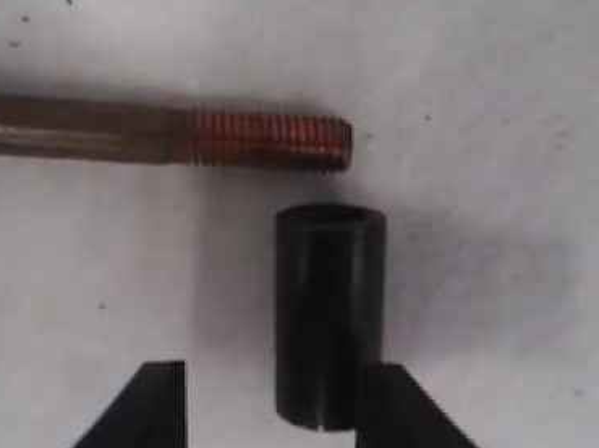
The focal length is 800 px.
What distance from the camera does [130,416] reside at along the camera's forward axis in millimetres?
97

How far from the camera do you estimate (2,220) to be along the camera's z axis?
163 millimetres

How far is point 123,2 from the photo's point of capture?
0.156 metres

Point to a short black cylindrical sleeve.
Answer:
[329, 317]

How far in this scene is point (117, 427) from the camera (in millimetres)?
94

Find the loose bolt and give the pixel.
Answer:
[110, 128]

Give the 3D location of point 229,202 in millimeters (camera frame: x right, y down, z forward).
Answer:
(-14, -4, 161)

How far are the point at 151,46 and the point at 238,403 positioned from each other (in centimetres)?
7.6

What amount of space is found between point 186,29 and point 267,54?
17mm

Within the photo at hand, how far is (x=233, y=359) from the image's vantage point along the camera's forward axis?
0.166 m

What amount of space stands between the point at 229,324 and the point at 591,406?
0.074 metres

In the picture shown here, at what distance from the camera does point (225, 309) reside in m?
0.164

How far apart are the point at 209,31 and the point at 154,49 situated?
0.012m

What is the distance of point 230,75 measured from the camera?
157mm

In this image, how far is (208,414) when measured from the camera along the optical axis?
0.169 m

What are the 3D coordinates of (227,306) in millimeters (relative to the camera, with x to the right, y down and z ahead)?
(-15, 17, 164)
